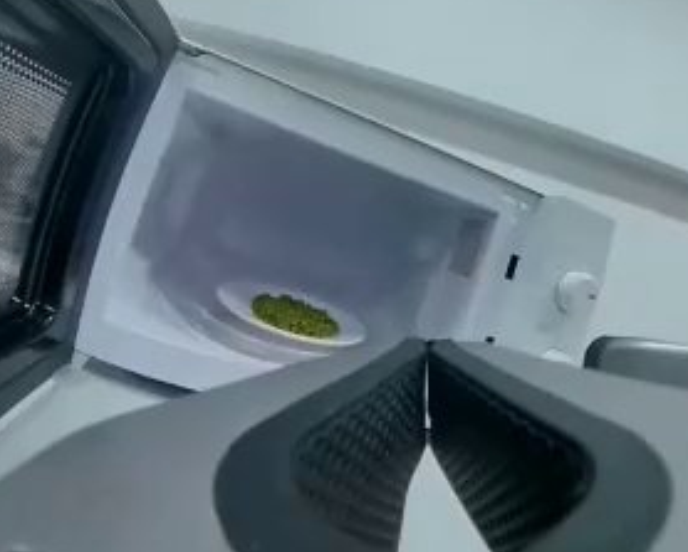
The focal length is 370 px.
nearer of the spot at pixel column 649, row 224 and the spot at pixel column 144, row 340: the spot at pixel column 144, row 340
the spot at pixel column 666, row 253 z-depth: 45.8 in
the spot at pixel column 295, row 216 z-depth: 21.3 in
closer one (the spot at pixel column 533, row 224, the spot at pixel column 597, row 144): the spot at pixel column 533, row 224
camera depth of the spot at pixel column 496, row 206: 12.2 in
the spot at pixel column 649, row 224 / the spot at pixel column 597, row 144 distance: 15.6 in
